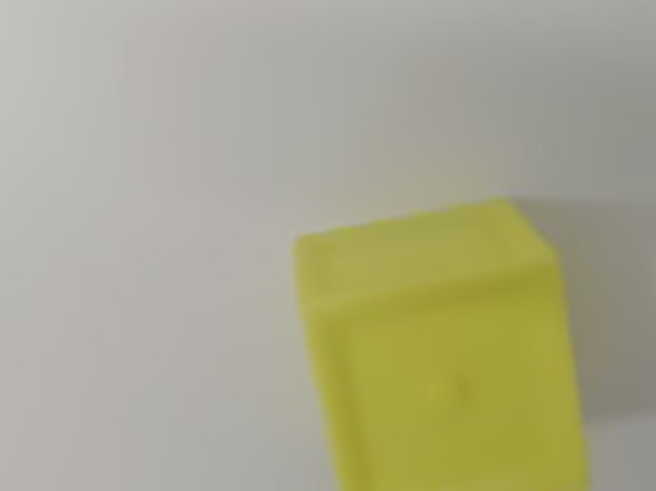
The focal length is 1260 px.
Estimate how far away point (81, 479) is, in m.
0.329
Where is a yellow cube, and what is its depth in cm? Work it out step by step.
Pixel: (435, 312)
Edge pixels: (318, 387), (571, 340)
Span in pixels = √((571 - 318)² + (387 - 340)²) = 257 px
Physical span ≈ 5.4 cm
Distance = focal length × physical span / span in pixels = 1260 × 5.4 / 257 = 26.5 cm
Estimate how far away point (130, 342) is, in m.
0.318
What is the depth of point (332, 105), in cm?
30.0
